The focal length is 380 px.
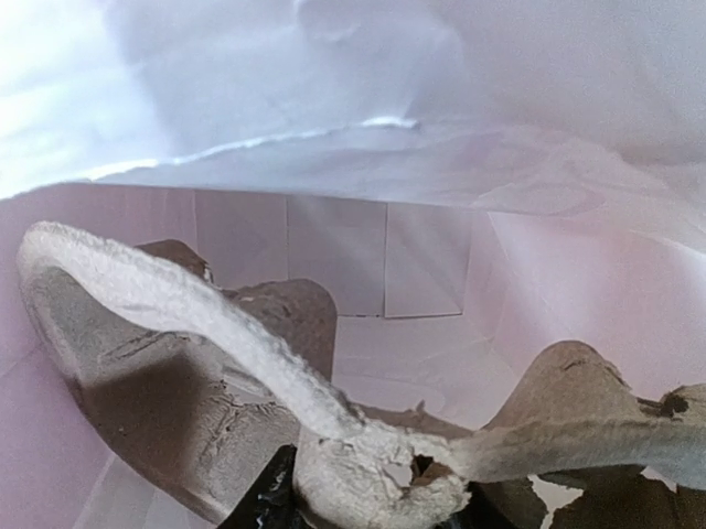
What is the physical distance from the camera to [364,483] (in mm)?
63

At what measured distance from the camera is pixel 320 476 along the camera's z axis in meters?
0.065

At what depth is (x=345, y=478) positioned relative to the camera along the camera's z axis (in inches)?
2.51

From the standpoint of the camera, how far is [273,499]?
65 mm

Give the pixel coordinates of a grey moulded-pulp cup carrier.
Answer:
[210,320]

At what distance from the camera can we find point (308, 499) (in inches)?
2.58
